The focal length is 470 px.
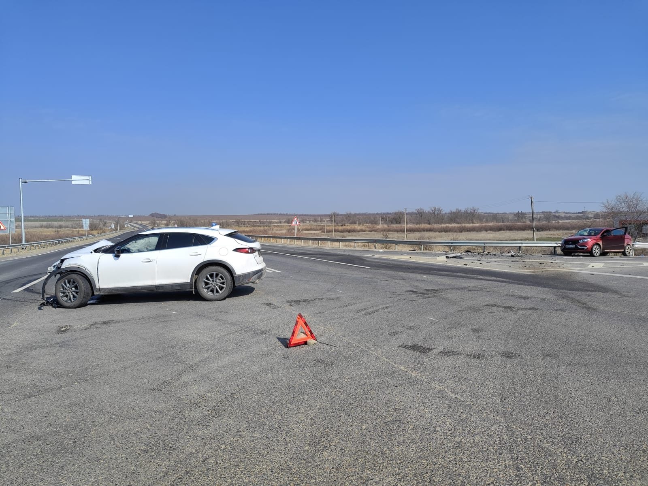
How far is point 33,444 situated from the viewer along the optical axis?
3.88 m

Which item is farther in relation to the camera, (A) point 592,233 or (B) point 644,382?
(A) point 592,233

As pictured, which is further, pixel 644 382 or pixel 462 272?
pixel 462 272

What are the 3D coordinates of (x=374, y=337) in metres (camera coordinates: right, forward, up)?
(0.79, 7.25, -1.48)

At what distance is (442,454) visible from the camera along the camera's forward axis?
3.62m

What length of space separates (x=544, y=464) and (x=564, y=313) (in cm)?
664

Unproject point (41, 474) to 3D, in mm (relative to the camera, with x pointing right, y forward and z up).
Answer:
(-2071, 3412, -1697)

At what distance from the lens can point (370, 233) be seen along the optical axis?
73250 mm

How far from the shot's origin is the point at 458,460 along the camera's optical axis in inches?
139

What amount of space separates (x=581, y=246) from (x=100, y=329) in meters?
24.5

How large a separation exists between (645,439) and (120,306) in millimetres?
9618

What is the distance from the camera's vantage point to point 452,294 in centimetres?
1176

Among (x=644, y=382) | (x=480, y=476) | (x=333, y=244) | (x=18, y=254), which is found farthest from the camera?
(x=333, y=244)

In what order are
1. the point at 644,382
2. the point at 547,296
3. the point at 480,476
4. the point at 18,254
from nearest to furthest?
the point at 480,476 < the point at 644,382 < the point at 547,296 < the point at 18,254

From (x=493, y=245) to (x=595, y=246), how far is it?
659cm

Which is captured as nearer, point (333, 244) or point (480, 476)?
point (480, 476)

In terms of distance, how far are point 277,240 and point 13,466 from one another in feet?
180

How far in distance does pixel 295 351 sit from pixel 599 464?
3.94 m

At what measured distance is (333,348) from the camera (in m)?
6.64

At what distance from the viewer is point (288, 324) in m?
8.23

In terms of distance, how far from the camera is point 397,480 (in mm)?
3271

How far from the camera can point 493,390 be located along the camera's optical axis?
16.2 feet

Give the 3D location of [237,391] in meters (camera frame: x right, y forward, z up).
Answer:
(-0.93, 4.98, -1.59)
